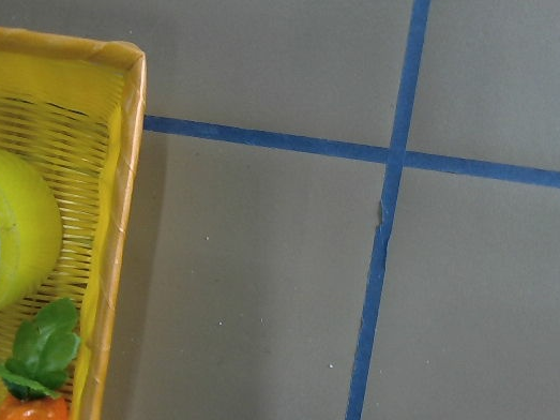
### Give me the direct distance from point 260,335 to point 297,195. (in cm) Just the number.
9.6

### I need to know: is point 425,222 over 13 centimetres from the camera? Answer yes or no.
Yes

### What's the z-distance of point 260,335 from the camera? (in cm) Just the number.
32.9

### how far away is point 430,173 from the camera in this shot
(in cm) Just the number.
31.3

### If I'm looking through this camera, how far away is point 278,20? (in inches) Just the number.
12.3

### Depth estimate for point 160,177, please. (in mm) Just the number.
324

